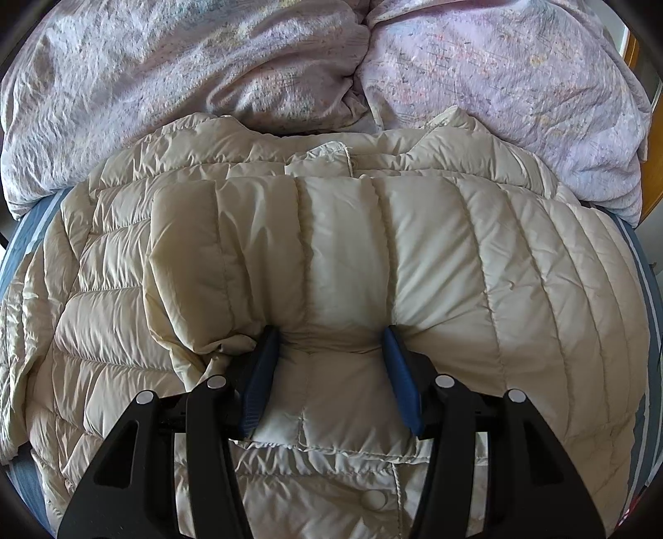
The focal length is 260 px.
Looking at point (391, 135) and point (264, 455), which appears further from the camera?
point (391, 135)

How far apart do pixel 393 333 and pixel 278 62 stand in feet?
0.714

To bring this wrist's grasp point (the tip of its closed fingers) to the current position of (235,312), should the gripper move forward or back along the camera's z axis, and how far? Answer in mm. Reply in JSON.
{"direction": "back", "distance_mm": 31}

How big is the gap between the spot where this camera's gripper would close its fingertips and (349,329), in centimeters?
2.2

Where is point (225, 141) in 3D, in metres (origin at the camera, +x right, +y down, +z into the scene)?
(-0.074, -0.090, 0.152)

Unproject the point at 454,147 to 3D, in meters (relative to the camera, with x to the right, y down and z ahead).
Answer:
(0.095, -0.093, 0.162)

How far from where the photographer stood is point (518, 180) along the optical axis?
0.548ft

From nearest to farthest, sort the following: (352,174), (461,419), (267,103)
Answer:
(461,419) < (352,174) < (267,103)

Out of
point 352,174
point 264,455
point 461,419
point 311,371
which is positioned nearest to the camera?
point 461,419

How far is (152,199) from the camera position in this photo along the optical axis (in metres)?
0.131

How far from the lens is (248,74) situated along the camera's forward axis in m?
0.158

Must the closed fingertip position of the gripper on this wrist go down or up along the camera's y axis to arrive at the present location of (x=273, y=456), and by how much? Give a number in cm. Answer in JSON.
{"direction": "down", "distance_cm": 3.7}

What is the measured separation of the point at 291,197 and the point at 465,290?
0.315 ft

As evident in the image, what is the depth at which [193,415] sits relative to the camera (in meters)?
0.057

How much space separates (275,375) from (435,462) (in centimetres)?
7.1

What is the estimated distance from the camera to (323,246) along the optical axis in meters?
0.111

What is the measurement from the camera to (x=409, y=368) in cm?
8.3

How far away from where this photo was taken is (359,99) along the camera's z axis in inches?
7.96

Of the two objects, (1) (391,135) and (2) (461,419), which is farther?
(1) (391,135)

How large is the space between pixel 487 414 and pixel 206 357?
0.336 feet

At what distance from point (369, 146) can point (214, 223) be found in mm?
126

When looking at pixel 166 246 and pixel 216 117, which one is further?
pixel 216 117

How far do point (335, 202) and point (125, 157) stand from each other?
0.609ft

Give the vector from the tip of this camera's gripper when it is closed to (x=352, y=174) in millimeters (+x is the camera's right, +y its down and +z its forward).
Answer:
(12, -94, 19)

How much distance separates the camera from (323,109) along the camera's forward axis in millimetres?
191

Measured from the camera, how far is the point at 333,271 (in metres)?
0.110

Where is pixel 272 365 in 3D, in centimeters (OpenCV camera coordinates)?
(-2.3, 3.9, 9.7)
